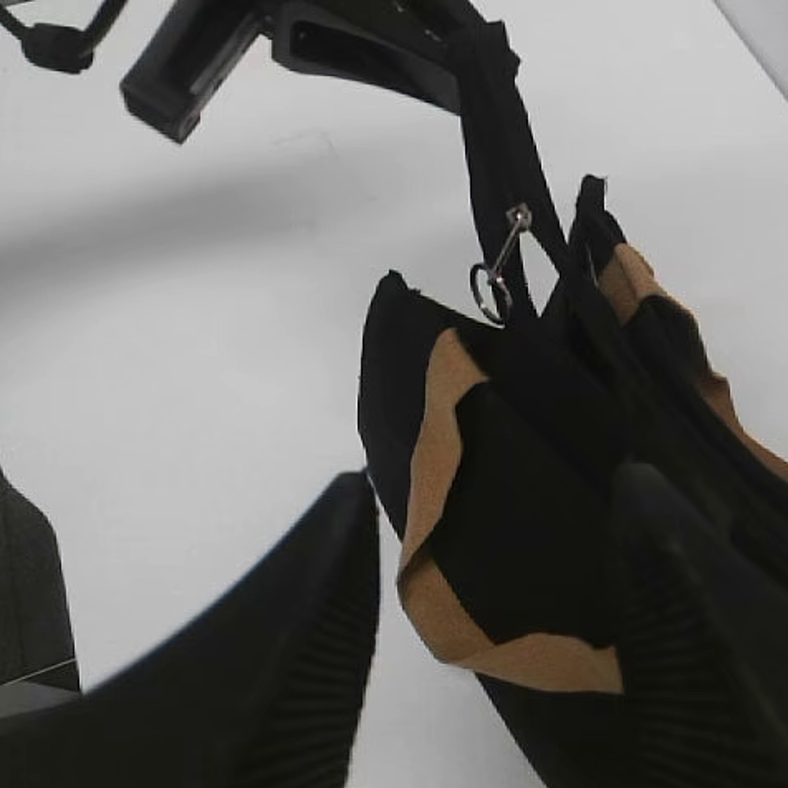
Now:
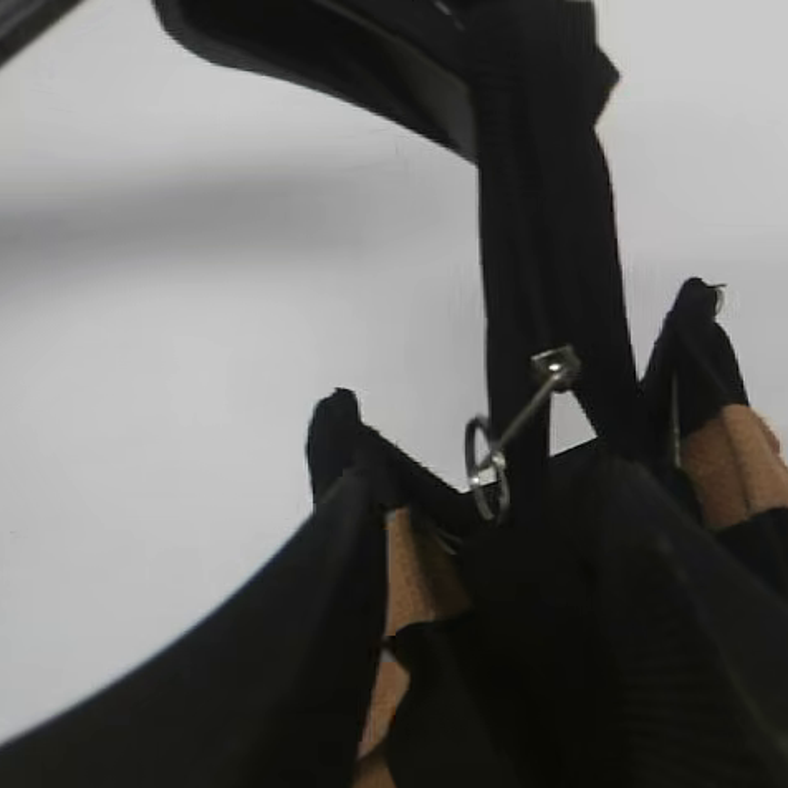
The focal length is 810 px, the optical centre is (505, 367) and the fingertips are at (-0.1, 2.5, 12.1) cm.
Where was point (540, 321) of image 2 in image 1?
[506, 191]
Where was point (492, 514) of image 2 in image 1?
[500, 316]
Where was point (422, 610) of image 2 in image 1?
[479, 376]
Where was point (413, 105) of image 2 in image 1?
[418, 88]
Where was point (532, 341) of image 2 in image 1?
[503, 206]
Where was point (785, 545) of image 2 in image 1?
[665, 330]
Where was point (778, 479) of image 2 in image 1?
[652, 284]
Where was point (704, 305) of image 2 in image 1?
[597, 191]
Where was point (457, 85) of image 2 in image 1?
[446, 74]
